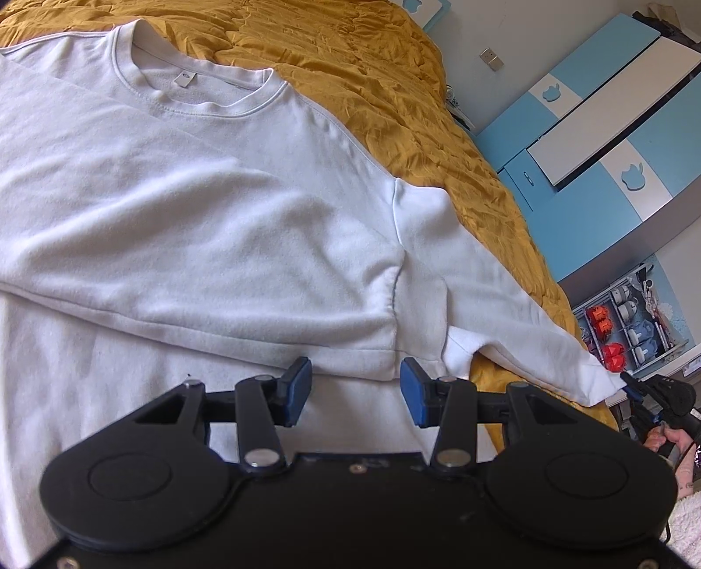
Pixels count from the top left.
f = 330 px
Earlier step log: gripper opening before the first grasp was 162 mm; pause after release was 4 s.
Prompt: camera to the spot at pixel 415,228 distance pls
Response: The spot at pixel 415,228 sits about 30.0 cm away.

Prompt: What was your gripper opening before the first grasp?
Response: My gripper opening before the first grasp was 162 mm.

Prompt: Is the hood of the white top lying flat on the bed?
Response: The white top has no hood; it has a round crew neckline.

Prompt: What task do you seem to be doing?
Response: Folding a white sweatshirt

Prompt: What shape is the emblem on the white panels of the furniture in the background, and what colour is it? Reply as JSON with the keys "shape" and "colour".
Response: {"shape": "apple", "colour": "blue"}

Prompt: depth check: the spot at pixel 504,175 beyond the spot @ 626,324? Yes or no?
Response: yes

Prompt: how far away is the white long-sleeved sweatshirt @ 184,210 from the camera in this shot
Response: 16.1 cm or so.

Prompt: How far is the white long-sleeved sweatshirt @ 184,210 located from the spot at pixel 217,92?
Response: I get 16.6 cm.

